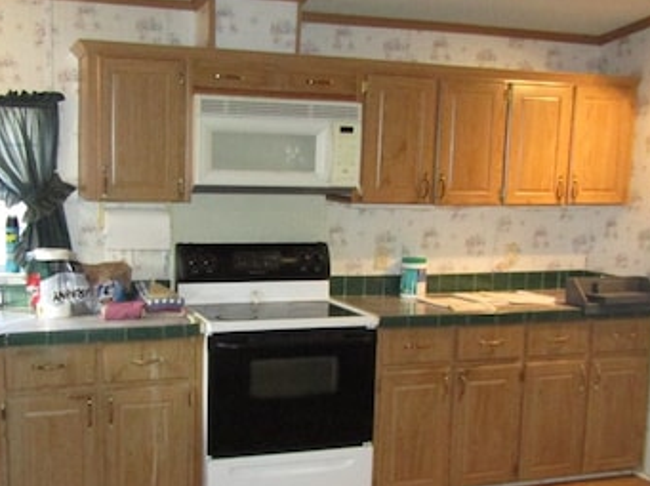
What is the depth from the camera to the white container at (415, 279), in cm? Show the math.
Opposite edges: (414, 255), (413, 298)
Real size across the view ≈ 22.7 cm
Apparent size = √((414 − 413)² + (298 − 255)²) = 43 px
Focal length ≈ 770 px
Distance from the camera = focal length × real size / apparent size = 770 × 22.7 / 43 = 406.5 cm
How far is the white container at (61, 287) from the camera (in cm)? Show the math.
Opposite edges: (59, 248), (59, 319)
Real size across the view ≈ 31.0 cm
Apparent size = 319 − 248 = 71 px
Distance from the camera = focal length × real size / apparent size = 770 × 31.0 / 71 = 336.2 cm
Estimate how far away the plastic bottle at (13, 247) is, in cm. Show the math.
Opposite edges: (12, 214), (12, 272)
Real size across the view ≈ 26.4 cm
Apparent size = 272 − 214 = 58 px
Distance from the camera = focal length × real size / apparent size = 770 × 26.4 / 58 = 350.5 cm
